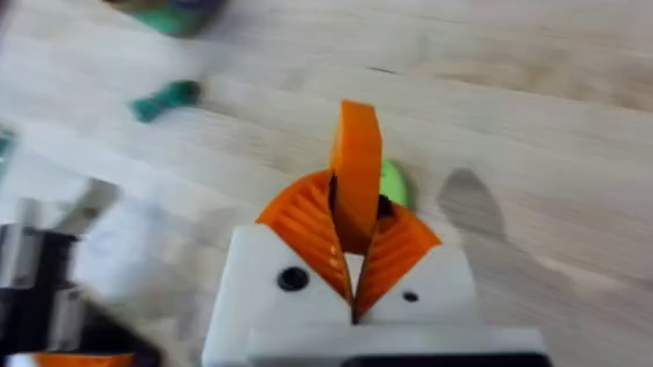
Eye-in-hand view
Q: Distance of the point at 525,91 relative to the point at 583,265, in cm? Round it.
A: 16 cm
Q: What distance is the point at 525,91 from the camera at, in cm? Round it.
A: 37 cm
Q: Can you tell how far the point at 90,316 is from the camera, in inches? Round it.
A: 22 in
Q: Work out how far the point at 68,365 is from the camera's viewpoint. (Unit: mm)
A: 315 mm
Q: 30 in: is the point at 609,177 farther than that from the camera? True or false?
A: false
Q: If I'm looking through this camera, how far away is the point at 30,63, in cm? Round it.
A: 75 cm
